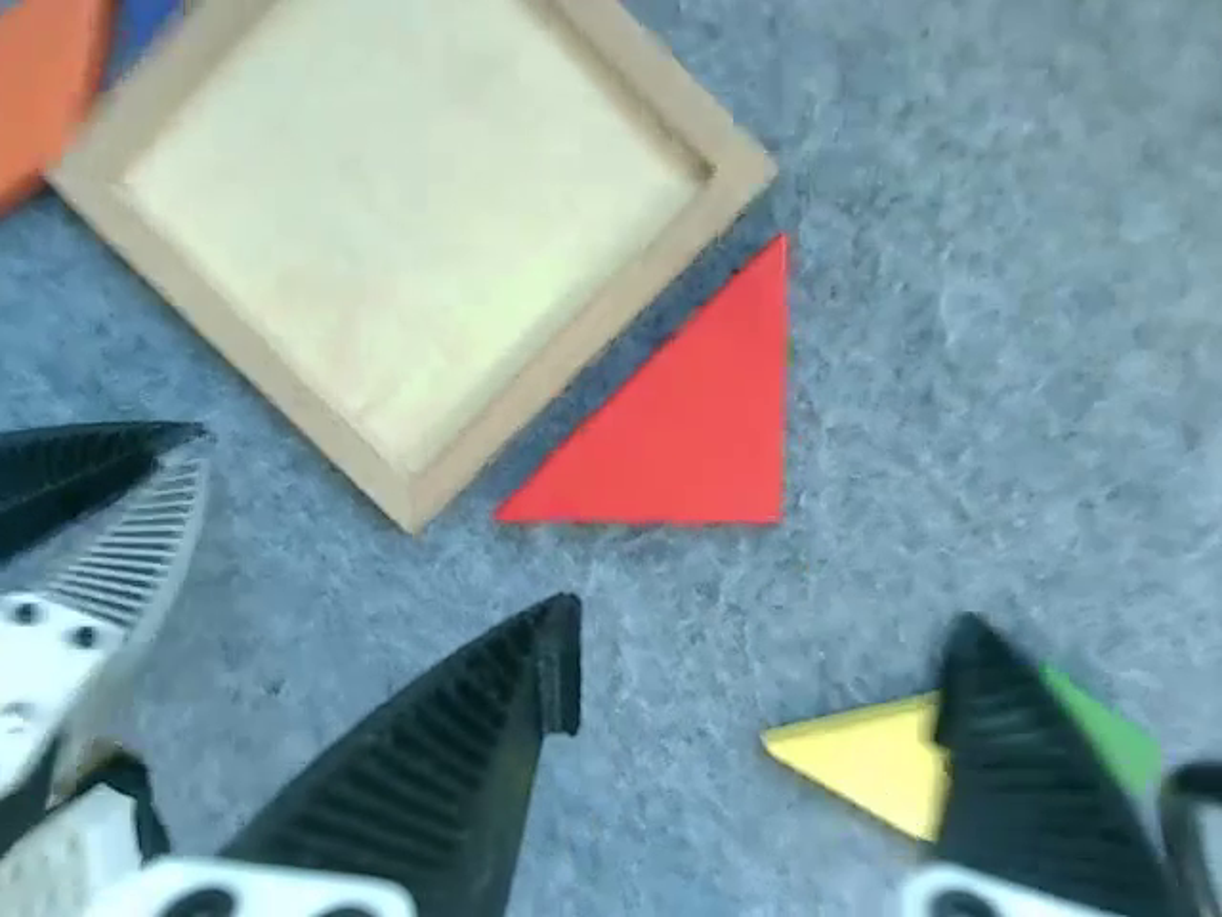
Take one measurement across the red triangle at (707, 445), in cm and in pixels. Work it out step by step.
Actual span ≈ 4.9 cm
Edge pixels: (636, 372), (778, 519)
Apparent span = √((778 − 636)² + (519 − 372)²) = 204 px
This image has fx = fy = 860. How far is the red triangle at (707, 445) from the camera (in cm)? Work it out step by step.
Depth = focal length × actual span ÷ apparent span = 860 × 4.9 ÷ 204 = 20.7 cm
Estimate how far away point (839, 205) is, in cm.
20.0
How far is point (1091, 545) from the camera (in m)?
0.21
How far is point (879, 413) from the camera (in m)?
0.20
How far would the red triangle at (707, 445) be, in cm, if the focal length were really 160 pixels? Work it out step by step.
Depth = focal length × actual span ÷ apparent span = 160 × 4.9 ÷ 204 = 3.8 cm
